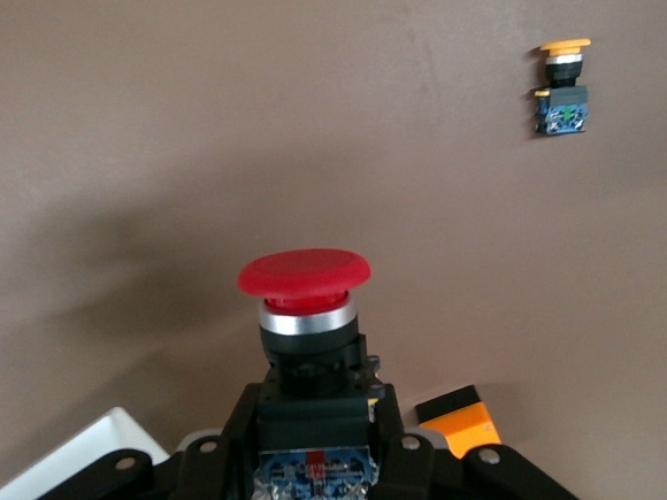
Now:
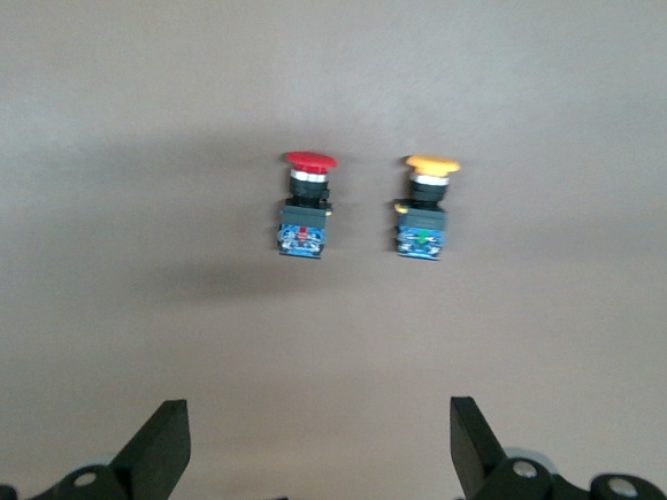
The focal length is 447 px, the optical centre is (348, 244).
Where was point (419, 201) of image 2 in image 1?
[559, 81]
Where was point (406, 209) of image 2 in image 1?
[548, 91]
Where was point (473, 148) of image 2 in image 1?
[595, 26]
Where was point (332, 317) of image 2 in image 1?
[491, 210]
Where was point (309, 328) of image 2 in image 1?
[472, 224]
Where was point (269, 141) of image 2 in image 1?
[414, 63]
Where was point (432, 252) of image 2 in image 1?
[578, 125]
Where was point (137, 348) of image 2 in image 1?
hidden
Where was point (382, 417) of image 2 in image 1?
[548, 295]
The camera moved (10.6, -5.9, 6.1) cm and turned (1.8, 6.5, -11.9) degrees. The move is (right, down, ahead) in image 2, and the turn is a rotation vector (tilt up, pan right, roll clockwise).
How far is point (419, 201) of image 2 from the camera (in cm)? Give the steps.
Same point in image 1: (559, 81)
Lens distortion: small
Without the rotation = (559, 81) rotated by (-1.8, -6.5, 11.9) degrees = (524, 143)
Disparity in x = 524 − 419 = 105 px
Pixels from centre = 524 − 348 = 176 px
Depth = (focal length × move right − pixels from centre × move ahead) ÷ disparity = (447 × 10.6 − 176 × 6.1) ÷ 105 = (4738.2 − 1073.6) ÷ 105 = 3664.6 ÷ 105 = 34.9 cm
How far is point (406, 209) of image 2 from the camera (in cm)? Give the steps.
Same point in image 1: (548, 91)
Lens distortion: small
Without the rotation = (548, 91) rotated by (-1.8, -6.5, 11.9) degrees = (513, 150)
Disparity in x = 513 − 406 = 107 px
Pixels from centre = 513 − 348 = 165 px
Depth = (focal length × move right − pixels from centre × move ahead) ÷ disparity = (447 × 10.6 − 165 × 6.1) ÷ 107 = (4738.2 − 1006.5) ÷ 107 = 3731.7 ÷ 107 = 34.9 cm
